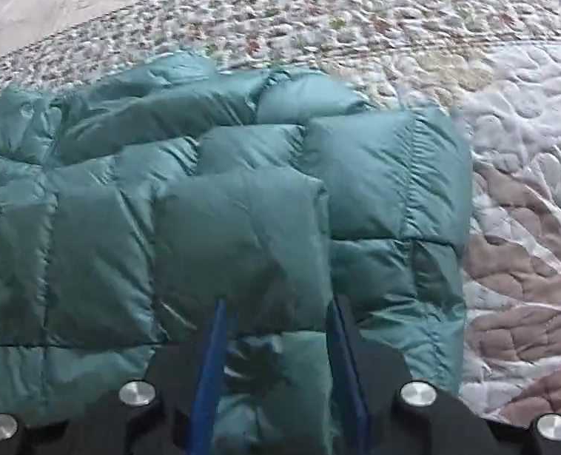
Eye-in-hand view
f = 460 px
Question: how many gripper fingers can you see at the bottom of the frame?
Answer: There are two gripper fingers.

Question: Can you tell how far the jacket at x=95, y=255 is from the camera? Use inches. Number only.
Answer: 8

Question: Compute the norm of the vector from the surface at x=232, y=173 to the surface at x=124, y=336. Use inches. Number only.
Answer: 3

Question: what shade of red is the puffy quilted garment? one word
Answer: Green

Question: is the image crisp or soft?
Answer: Somewhat soft, slightly blurry

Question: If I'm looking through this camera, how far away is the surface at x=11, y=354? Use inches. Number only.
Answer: 8

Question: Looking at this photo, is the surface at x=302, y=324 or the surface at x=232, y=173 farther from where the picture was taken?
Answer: surface at x=232, y=173

